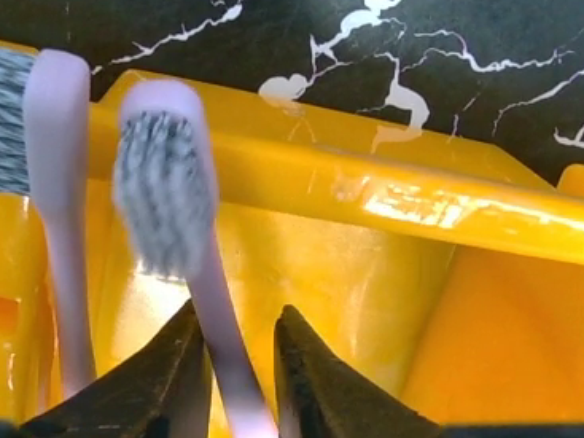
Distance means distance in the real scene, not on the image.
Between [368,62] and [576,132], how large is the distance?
0.061 metres

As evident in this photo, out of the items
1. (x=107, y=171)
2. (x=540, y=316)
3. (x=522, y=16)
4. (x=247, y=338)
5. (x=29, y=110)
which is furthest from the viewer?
(x=247, y=338)

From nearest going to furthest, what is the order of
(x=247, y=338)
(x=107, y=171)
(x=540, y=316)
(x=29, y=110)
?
1. (x=29, y=110)
2. (x=107, y=171)
3. (x=540, y=316)
4. (x=247, y=338)

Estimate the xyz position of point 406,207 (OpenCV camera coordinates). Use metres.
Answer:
(0.017, -0.002, 0.093)

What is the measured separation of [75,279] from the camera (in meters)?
0.089

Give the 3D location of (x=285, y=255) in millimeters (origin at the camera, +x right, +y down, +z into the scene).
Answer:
(-2, 11, 179)

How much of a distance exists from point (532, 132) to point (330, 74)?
58mm

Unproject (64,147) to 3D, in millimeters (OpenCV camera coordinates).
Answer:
(-26, -8, 70)

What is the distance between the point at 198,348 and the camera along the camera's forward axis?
112 mm

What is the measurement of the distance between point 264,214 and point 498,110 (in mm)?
68

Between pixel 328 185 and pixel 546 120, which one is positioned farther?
pixel 546 120

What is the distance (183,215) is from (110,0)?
0.093m

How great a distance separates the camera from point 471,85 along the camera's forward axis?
167 mm

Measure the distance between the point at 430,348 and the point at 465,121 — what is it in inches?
2.64

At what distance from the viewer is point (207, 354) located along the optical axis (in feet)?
0.388

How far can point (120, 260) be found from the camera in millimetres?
176

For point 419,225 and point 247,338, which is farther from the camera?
point 247,338

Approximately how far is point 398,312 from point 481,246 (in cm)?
9.6

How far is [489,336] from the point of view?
0.516 ft

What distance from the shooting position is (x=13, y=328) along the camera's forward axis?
0.094 metres

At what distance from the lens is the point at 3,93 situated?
6.5cm

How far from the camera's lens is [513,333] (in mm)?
147

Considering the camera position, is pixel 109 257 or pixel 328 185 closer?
pixel 328 185
